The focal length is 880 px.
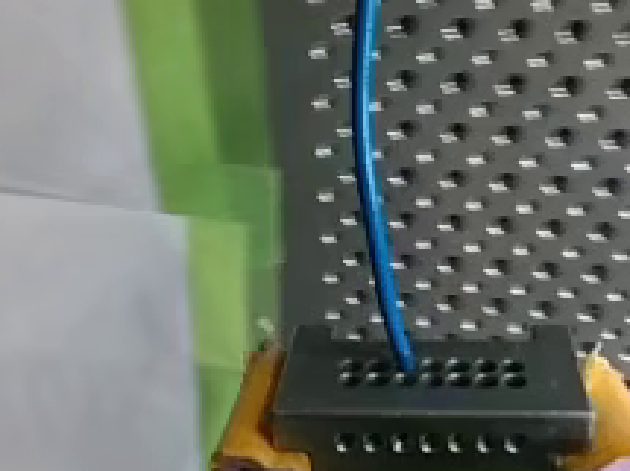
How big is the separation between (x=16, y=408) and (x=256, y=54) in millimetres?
253

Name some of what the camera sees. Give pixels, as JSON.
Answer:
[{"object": "black connector", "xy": [435, 396]}]

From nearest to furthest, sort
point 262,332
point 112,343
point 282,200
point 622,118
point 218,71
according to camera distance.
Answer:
1. point 622,118
2. point 218,71
3. point 282,200
4. point 262,332
5. point 112,343

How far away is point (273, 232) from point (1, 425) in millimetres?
214

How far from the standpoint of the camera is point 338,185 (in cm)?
35.5

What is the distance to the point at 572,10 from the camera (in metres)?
0.297

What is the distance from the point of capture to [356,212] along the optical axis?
365mm

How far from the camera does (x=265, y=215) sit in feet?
1.214

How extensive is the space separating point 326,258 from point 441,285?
50 mm

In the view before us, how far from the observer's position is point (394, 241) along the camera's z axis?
1.190ft

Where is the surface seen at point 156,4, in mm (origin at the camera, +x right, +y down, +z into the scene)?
(-57, -84, 332)

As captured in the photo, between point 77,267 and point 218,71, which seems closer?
point 218,71

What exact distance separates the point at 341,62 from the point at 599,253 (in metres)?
0.127

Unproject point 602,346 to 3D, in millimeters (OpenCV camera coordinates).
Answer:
(123, 48, 368)

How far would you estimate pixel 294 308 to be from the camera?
39.3cm

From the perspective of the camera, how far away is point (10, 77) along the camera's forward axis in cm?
36.4

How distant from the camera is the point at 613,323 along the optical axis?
0.360m

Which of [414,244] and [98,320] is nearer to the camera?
[414,244]
